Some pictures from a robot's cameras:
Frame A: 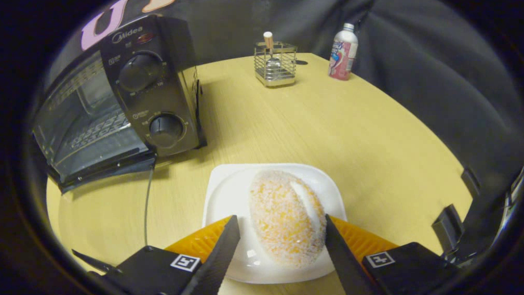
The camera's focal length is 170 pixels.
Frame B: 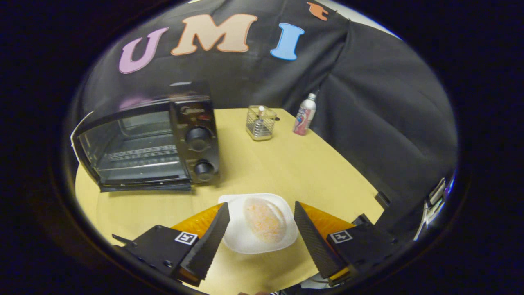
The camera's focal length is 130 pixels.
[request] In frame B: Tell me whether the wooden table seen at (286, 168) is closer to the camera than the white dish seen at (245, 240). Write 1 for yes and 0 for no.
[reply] 0
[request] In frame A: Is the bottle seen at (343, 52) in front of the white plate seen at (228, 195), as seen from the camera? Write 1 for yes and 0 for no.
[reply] 0
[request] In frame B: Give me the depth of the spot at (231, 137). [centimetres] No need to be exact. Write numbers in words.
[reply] Forty-two centimetres
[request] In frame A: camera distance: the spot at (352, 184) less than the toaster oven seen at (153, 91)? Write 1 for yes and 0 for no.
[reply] 0
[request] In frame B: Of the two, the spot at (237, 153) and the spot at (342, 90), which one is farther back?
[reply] The spot at (342, 90)
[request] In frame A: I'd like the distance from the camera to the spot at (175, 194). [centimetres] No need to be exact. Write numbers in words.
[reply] Seventeen centimetres
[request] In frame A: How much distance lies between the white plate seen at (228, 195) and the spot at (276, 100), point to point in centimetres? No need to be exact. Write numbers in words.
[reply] Twenty centimetres
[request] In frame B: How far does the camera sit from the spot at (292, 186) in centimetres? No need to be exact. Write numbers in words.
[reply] Thirty centimetres
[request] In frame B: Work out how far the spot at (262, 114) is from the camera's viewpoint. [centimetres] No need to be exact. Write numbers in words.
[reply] Thirty-eight centimetres
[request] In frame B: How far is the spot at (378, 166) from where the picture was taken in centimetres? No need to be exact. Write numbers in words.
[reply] Fifty-eight centimetres
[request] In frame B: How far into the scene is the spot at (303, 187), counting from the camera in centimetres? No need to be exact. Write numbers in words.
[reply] Thirty centimetres
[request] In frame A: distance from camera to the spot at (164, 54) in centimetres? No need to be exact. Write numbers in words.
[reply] Ten centimetres
